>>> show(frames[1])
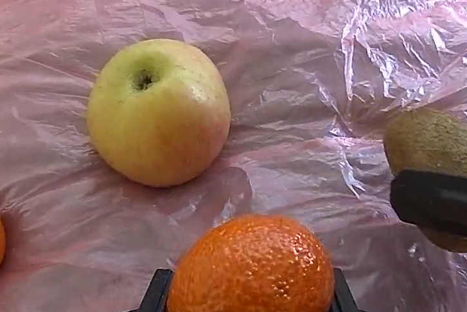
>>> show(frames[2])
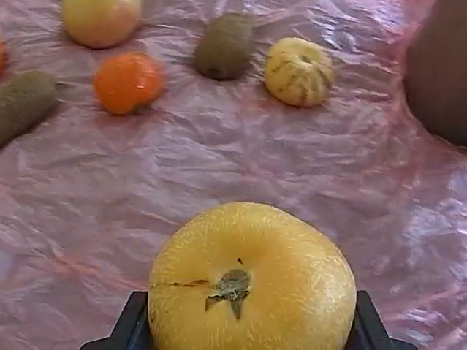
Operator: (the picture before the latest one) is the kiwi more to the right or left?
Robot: right
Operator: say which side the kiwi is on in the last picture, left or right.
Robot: left
